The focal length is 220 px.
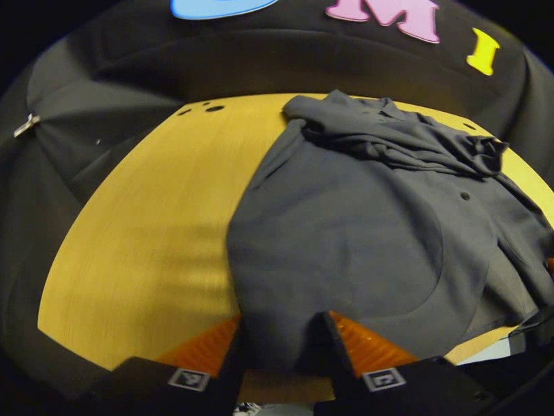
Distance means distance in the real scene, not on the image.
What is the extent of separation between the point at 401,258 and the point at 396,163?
5.82 inches

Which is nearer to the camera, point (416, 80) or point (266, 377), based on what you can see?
point (266, 377)

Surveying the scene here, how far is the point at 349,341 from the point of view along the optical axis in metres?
0.089

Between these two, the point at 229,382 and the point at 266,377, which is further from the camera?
the point at 266,377

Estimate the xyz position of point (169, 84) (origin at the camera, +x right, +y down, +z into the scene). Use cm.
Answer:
(-34.5, -45.4, 53.0)

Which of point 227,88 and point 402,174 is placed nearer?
point 402,174

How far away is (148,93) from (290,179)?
2.153 feet

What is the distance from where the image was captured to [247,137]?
356 millimetres

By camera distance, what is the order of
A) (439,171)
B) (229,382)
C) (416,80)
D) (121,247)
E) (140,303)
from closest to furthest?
(229,382) → (140,303) → (121,247) → (439,171) → (416,80)

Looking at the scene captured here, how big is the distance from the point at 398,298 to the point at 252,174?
8.64 inches

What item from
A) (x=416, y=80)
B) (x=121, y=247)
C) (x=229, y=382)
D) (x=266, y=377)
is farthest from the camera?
(x=416, y=80)

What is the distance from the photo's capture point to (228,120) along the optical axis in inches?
17.26

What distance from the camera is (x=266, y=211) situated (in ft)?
0.688

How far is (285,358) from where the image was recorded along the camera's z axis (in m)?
0.107

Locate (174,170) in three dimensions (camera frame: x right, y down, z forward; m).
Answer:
(-0.153, -0.065, 0.296)

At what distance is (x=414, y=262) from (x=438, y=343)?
8.0cm

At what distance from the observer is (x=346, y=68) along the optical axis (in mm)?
506

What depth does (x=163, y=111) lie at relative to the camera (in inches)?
24.12

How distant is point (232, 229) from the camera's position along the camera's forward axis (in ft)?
0.638

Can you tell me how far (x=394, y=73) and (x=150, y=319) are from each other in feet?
2.740

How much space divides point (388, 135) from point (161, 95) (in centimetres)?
69.4

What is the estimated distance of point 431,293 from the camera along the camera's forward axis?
4.97 inches

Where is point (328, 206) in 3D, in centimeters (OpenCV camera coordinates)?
(5.0, -0.2, 20.7)
